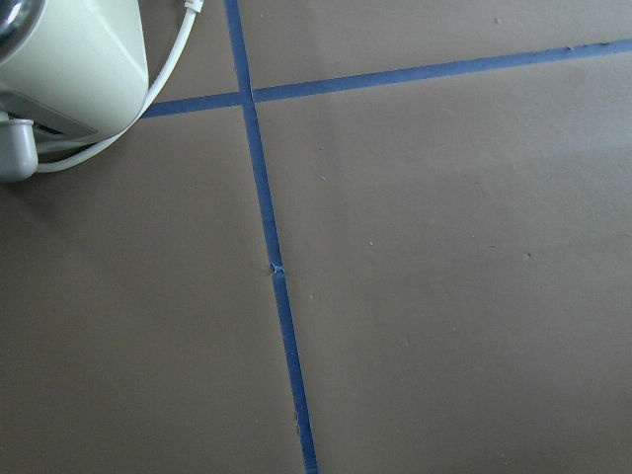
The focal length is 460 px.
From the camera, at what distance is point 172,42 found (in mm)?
337

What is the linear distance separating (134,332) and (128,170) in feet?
0.396

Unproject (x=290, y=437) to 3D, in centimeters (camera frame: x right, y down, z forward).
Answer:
(-2.0, 15.6, 36.1)

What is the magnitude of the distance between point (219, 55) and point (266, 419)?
279mm

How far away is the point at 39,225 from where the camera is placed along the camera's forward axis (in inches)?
13.10

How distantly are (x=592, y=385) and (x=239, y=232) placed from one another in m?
0.321

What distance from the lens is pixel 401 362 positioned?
0.368 m

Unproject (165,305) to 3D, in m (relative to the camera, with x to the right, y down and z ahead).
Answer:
(-0.114, 0.050, 0.346)

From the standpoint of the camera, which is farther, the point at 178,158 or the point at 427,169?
the point at 427,169

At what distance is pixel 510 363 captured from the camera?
14.91 inches

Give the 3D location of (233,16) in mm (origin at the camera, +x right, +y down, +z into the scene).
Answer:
(-62, -166, 342)

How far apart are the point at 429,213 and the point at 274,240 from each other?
0.125 metres

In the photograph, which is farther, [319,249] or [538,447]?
[538,447]

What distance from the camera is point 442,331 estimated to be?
37.1cm

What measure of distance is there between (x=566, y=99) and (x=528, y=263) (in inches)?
5.40

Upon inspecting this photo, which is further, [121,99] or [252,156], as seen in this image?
[252,156]

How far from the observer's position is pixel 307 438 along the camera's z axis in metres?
0.362

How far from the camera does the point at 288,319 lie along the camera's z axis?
0.357 metres

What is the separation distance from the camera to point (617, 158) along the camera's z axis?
38.1 centimetres

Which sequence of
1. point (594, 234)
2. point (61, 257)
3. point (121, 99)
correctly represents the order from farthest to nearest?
point (594, 234), point (61, 257), point (121, 99)

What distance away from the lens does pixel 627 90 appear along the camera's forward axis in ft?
1.245

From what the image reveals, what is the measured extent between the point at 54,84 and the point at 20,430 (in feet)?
0.881

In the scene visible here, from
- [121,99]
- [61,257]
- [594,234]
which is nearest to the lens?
[121,99]
